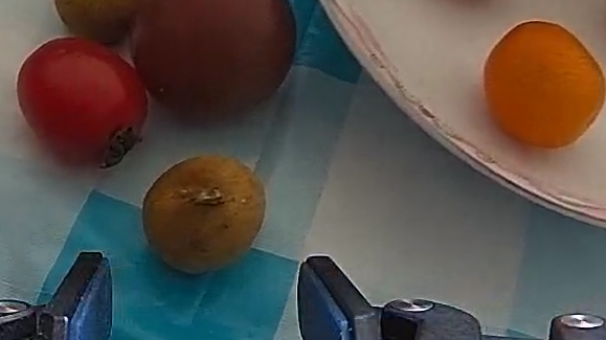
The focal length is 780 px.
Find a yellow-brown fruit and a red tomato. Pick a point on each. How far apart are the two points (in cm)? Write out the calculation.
Yellow-brown fruit: at (202, 211), depth ≈ 16.4 cm
Red tomato: at (82, 96), depth ≈ 17.9 cm
Difference across the image ≈ 3.7 cm
Depth difference = 17.9 - 16.4 = 1.5 cm
Total distance = √(difference across the image² + depth difference²) = √(3.7² + 1.5²) = 4.0 cm
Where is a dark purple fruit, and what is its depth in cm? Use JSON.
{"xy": [216, 34], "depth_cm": 18.1}
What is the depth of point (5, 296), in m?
0.171
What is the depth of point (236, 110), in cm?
18.9
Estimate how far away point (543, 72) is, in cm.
17.7
